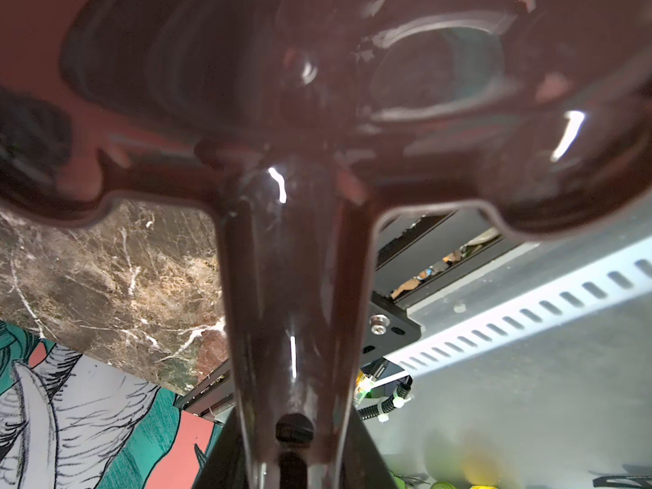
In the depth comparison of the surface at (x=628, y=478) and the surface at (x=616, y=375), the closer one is the surface at (x=616, y=375).
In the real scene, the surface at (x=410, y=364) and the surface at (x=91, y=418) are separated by 17 in, point to point.
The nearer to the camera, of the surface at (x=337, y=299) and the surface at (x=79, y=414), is the surface at (x=337, y=299).
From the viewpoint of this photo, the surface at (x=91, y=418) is 15 in away.
